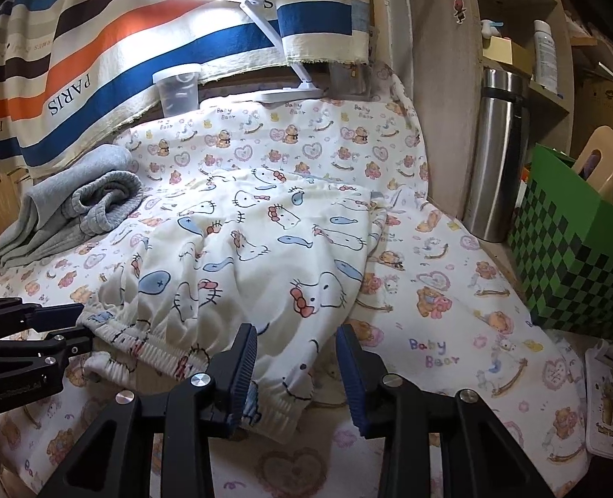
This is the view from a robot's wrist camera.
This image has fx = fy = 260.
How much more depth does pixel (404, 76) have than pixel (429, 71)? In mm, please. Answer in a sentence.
The gap is 86 mm.
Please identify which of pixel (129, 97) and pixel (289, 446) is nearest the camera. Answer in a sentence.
The nearer one is pixel (289, 446).
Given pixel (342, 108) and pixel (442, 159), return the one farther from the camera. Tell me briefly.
Farther: pixel (342, 108)
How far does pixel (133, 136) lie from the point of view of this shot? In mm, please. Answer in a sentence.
Its depth is about 426 mm.
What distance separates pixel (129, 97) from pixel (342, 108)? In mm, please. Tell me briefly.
436 mm
